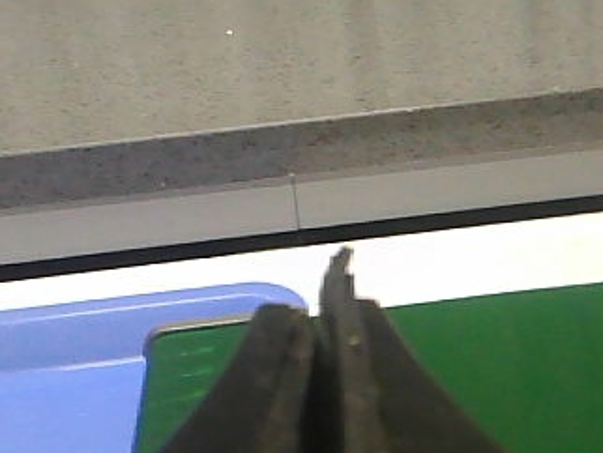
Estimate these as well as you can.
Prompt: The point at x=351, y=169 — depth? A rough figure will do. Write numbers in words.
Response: twenty-four inches

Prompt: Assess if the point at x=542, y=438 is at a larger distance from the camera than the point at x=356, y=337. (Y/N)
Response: Y

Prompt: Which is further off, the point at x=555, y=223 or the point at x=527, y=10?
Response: the point at x=527, y=10

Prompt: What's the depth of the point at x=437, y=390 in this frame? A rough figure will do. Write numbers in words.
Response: four inches

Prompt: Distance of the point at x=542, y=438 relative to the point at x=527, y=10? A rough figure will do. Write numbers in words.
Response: eighteen inches

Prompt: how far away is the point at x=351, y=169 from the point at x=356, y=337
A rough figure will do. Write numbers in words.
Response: twenty inches

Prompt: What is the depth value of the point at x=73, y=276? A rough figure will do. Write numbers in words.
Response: twenty-five inches

